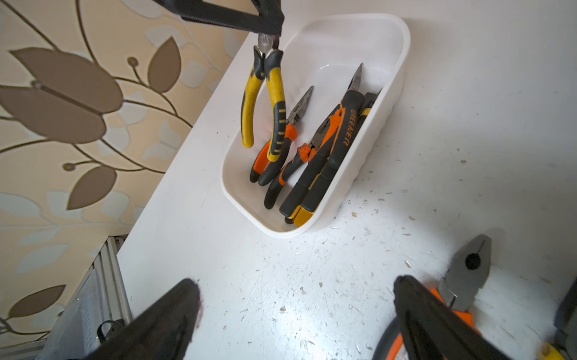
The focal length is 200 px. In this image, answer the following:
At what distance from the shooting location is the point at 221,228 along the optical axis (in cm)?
32.0

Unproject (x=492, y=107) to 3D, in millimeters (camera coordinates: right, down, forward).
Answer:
(187, -60, 189)

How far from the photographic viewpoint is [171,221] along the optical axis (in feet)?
1.296

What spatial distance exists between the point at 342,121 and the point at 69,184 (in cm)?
56.3

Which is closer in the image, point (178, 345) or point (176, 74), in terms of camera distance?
point (178, 345)

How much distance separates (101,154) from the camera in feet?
1.422

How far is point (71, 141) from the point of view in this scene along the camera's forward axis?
0.395 m

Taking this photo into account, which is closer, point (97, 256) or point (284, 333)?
point (284, 333)

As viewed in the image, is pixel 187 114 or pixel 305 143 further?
pixel 187 114

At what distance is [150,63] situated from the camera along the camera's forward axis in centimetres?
42.9

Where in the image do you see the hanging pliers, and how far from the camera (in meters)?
(276, 94), 0.177 meters

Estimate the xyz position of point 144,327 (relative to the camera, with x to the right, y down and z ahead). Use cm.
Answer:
(-4.8, 4.6, 6.6)

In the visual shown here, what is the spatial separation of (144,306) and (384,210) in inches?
17.08

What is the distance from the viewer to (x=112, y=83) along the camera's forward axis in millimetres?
403

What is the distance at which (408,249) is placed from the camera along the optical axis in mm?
189

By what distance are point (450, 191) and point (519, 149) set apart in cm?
6.0

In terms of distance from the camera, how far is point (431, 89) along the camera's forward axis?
0.727 ft

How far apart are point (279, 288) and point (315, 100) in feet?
0.785
